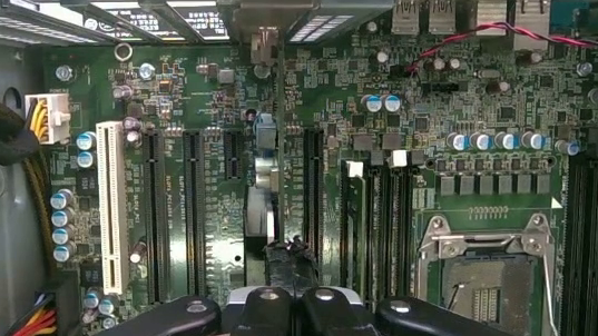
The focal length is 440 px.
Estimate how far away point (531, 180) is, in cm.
23.2
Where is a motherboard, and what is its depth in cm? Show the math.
Location: (375, 154)
Opposite edges: (50, 158), (569, 175)
Span in pixels = √((569 - 50)² + (175 - 158)²) = 519 px
Actual span ≈ 27.5 cm
Distance from the camera = focal length · actual span / span in pixels = 440 · 27.5 / 519 = 23.3 cm
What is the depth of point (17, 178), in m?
0.210
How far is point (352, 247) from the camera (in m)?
0.231
